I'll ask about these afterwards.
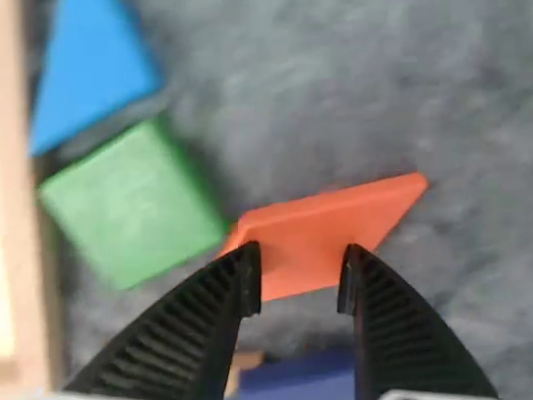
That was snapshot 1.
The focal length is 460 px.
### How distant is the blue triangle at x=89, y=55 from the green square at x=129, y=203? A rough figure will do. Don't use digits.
Thirty-six millimetres

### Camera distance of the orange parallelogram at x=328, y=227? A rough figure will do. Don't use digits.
One hundred thirteen millimetres

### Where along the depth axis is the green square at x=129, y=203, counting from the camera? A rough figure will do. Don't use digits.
One hundred fifteen millimetres

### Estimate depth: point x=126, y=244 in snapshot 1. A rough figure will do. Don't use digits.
One hundred twenty millimetres

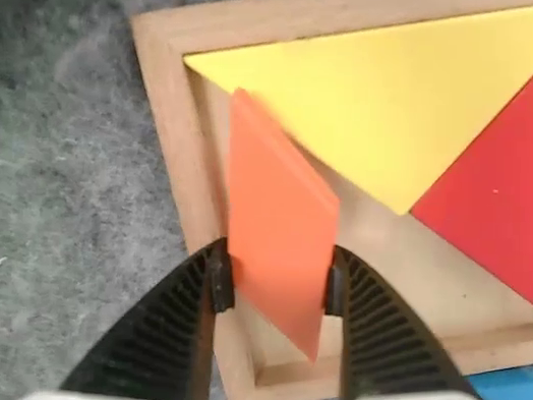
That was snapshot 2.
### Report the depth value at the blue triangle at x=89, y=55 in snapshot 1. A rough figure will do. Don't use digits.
One hundred millimetres

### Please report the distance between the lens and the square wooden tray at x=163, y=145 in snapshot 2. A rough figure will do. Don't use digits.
One hundred sixteen millimetres

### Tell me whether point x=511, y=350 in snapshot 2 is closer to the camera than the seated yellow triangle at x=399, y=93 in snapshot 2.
No

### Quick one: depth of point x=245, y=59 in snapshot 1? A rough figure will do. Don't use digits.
One hundred ten millimetres

